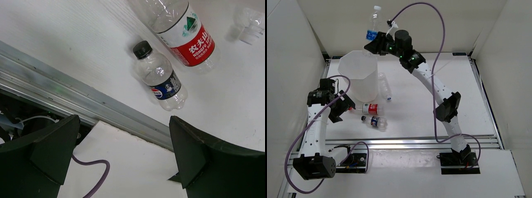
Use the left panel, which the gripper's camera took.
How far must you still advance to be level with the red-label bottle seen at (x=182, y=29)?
14.8 centimeters.
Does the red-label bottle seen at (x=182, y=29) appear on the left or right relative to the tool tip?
Right.
